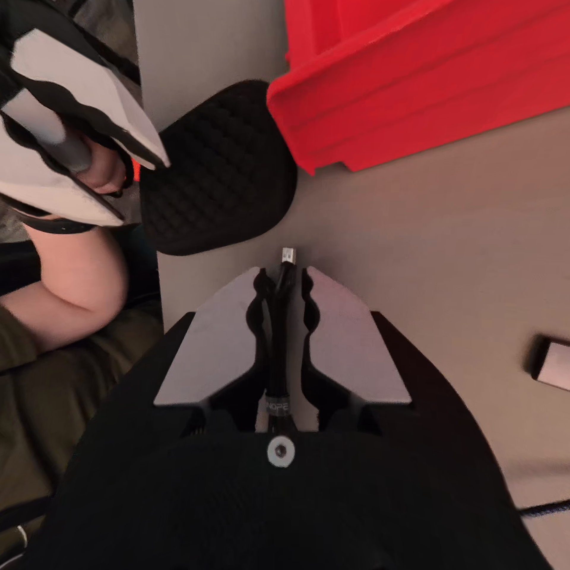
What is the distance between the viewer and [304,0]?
0.126m

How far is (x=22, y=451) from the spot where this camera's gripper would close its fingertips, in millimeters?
339

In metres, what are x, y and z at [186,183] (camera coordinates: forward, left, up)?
(0.222, 0.091, 0.095)

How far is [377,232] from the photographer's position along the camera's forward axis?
159 millimetres

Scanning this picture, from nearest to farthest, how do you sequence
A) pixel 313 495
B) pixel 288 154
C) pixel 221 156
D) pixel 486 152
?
pixel 313 495
pixel 486 152
pixel 288 154
pixel 221 156

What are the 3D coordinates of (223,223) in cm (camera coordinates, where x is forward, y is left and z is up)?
(20.4, 5.2, 5.2)

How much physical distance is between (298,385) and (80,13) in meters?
3.228

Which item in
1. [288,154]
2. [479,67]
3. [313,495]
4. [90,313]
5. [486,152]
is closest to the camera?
[313,495]

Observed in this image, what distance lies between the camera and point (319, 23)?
0.439ft

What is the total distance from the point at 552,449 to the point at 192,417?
0.176 m

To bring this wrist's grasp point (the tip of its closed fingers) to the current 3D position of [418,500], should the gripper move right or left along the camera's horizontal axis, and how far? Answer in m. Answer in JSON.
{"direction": "right", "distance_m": 0.025}

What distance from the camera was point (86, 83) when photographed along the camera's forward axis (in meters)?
0.115

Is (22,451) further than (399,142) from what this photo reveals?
Yes

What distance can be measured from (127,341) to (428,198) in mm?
428

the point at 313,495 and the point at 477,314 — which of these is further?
the point at 477,314

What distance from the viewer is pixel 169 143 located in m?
0.232

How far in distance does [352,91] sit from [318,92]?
0.012 metres

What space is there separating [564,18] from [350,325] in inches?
4.03

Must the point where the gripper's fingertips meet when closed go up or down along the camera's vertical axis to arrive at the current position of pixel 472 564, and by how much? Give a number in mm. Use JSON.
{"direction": "down", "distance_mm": 50}

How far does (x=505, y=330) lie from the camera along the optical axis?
12.8cm

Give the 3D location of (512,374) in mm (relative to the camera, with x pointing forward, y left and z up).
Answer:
(127, -121, -47)

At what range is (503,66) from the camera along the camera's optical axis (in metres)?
0.079

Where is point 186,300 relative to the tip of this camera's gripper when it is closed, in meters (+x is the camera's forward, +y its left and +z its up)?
(0.108, 0.103, -0.024)

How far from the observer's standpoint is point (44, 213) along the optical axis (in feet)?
0.500

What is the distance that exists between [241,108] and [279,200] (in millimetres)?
81

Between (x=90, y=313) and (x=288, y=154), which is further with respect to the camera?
(x=90, y=313)

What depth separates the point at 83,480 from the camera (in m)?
0.049
